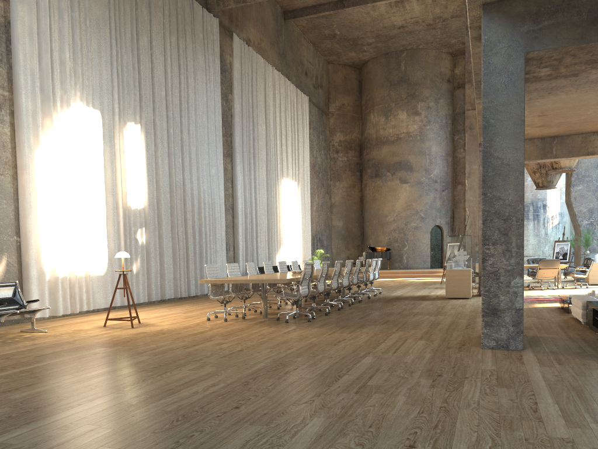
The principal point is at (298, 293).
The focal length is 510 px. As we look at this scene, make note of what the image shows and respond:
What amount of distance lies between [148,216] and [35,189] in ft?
11.2

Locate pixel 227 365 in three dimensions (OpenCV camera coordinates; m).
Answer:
(-0.75, 0.75, 5.36)

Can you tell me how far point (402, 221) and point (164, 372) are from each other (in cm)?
2332

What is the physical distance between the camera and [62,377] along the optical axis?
5.01 metres

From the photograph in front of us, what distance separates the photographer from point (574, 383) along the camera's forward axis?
4304 mm

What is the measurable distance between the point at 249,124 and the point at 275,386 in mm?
15622

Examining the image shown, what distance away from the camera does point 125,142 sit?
39.8 ft

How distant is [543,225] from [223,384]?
24.2 meters

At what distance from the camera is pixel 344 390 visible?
4245mm

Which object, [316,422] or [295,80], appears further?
[295,80]

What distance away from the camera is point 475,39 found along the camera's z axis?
260 inches

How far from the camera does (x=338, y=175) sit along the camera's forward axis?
2842 cm

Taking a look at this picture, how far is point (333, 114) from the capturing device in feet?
92.4

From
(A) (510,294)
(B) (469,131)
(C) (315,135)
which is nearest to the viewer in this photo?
(A) (510,294)

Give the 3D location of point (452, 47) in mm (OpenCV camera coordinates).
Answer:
(7819, -12532, 26076)

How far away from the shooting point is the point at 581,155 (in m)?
12.2

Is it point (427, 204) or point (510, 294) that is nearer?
point (510, 294)

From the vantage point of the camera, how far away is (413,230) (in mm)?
26854

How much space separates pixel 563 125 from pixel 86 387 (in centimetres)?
1122

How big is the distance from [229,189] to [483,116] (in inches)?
492

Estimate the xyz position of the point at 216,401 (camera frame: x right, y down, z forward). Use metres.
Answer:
(-0.65, 0.84, 4.01)

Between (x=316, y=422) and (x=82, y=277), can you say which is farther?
(x=82, y=277)

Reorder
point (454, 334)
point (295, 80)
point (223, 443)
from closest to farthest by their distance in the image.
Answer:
point (223, 443), point (454, 334), point (295, 80)
